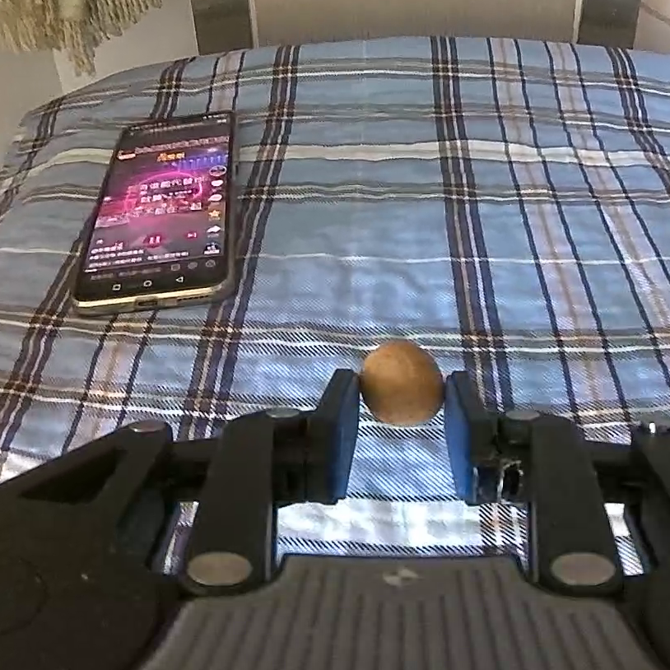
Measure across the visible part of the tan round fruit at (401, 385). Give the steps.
Actual span ≈ 2.1 cm
Endpoints: (401, 340), (401, 425)
Span in pixels = 425 - 340 = 85 px
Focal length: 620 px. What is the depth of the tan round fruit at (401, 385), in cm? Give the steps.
Depth = focal length × actual span / span in pixels = 620 × 2.1 / 85 = 15.3 cm
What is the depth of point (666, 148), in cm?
36.0
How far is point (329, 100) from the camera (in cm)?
38.6
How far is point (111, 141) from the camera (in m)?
0.36
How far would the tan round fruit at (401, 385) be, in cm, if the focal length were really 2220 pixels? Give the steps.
Depth = focal length × actual span / span in pixels = 2220 × 2.1 / 85 = 54.8 cm
